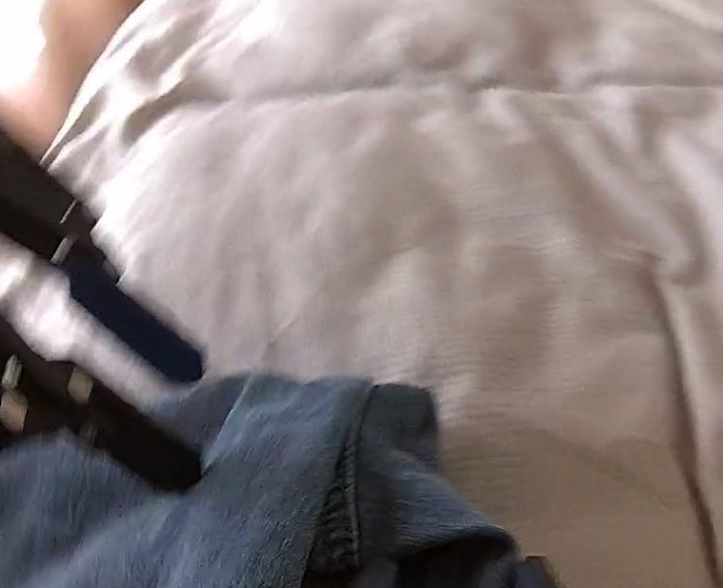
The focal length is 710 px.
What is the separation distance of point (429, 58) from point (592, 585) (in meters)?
0.340

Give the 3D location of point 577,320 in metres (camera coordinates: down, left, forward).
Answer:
(0.010, -0.088, 0.282)

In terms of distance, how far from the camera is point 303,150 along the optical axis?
0.400 meters

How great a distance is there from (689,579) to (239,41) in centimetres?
46.1

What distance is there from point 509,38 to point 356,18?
0.114m

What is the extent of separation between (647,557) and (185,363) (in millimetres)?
187

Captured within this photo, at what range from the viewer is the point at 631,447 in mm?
236

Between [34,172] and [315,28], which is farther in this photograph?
[315,28]

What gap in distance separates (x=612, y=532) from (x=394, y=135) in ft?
0.831

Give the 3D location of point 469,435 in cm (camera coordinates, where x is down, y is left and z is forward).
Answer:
(5.2, -4.0, 25.8)

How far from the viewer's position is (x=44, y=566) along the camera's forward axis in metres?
0.208

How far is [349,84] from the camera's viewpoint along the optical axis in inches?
17.28

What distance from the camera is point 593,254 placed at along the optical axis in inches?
11.93

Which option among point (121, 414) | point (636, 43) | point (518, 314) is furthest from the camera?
point (636, 43)

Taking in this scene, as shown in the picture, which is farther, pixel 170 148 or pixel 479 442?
pixel 170 148

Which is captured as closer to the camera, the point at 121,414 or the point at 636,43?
the point at 121,414

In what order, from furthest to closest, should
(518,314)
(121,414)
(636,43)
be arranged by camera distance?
(636,43), (518,314), (121,414)

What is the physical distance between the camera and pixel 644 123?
1.165ft

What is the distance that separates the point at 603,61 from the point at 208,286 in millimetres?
267

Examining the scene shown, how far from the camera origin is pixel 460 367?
0.913 ft

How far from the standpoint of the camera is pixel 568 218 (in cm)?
32.3

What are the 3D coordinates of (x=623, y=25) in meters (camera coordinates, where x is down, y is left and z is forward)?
(-0.185, -0.165, 0.425)

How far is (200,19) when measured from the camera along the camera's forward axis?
1.834 feet
